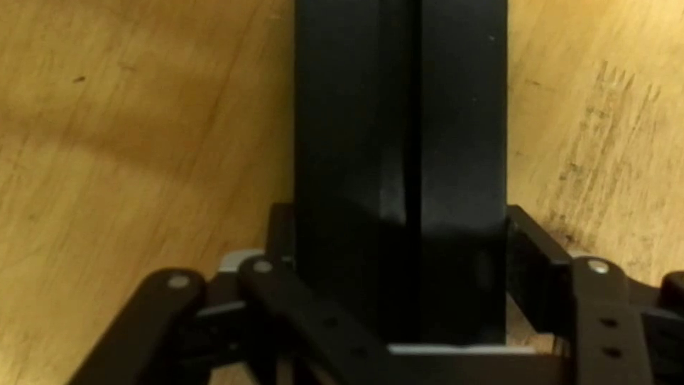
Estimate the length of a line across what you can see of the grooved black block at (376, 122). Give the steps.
True size ≈ 5.9 cm
Edge pixels: (295, 122), (505, 122)
Size in the image = 505 − 295 = 210 px
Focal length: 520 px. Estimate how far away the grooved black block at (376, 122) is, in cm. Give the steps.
Depth = focal length × true size / size in the image = 520 × 5.9 / 210 = 14.6 cm
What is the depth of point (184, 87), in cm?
16.8
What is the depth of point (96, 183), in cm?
16.7
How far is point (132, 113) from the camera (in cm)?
16.8
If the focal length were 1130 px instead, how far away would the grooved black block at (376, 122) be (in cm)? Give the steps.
Depth = focal length × true size / size in the image = 1130 × 5.9 / 210 = 31.7 cm
